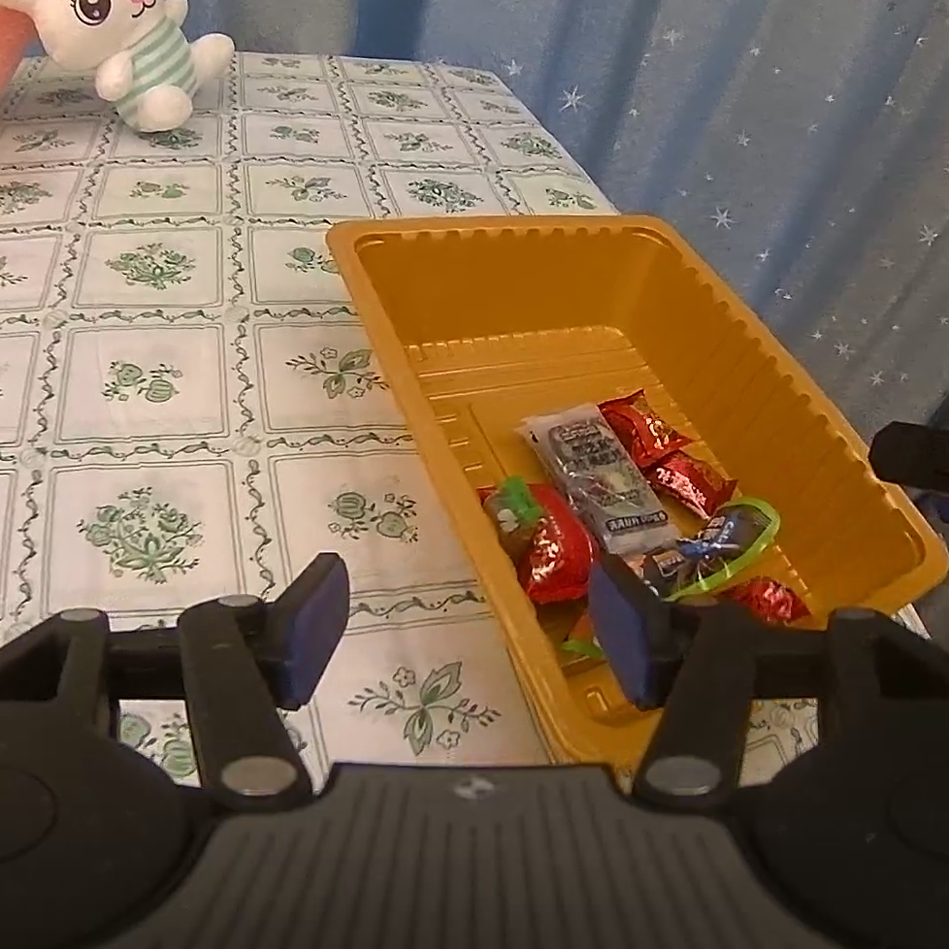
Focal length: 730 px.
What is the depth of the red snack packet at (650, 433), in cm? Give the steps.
Physical span ≈ 3.6 cm
Edges: (627, 397), (666, 456)
Span in pixels = sqrt((666 - 627)^2 + (456 - 397)^2) = 71 px
Depth = focal length * physical span / span in pixels = 730 * 3.6 / 71 = 37.0 cm
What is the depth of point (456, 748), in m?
0.23
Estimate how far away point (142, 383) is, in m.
0.32
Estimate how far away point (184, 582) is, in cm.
25.5
